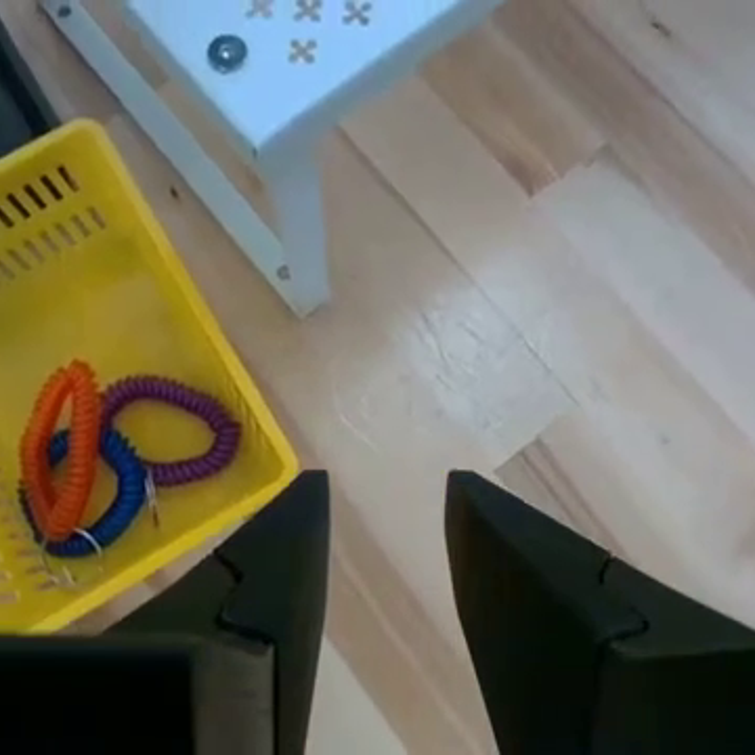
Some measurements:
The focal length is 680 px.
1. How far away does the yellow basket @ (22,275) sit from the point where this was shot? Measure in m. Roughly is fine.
It's roughly 0.29 m from the lens.
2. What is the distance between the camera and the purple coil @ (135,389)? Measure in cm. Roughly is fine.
27 cm from the camera.
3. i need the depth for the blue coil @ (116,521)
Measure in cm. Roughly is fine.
Looks like 25 cm.
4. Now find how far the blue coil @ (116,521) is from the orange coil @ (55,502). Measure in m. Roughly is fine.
0.03 m
